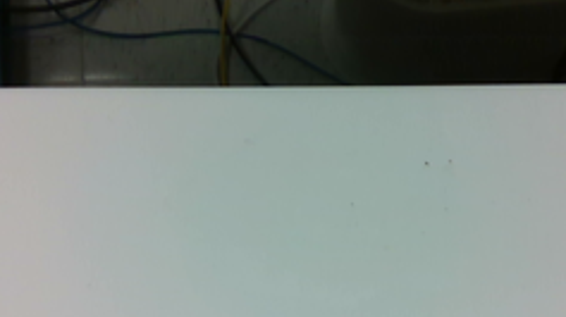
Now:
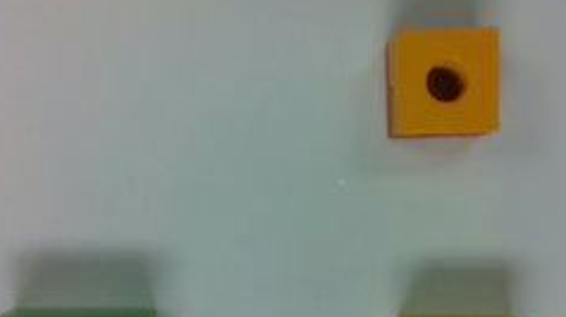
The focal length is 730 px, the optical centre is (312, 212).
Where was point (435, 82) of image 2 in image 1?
out of view
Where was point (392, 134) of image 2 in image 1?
out of view
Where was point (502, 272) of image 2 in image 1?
out of view
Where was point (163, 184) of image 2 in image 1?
out of view
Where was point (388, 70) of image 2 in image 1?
out of view
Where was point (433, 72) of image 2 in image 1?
out of view
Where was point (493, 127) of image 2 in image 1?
out of view
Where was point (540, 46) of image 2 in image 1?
out of view
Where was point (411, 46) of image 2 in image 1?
out of view
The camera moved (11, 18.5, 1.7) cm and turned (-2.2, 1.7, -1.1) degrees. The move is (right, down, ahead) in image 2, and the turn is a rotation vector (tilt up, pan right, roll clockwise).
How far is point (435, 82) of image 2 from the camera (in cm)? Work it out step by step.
In image 1: out of view, so can't triangulate
Estimated depth ≈ 30.0 cm
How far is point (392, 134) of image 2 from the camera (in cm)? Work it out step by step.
In image 1: out of view, so can't triangulate
Estimated depth ≈ 30.3 cm
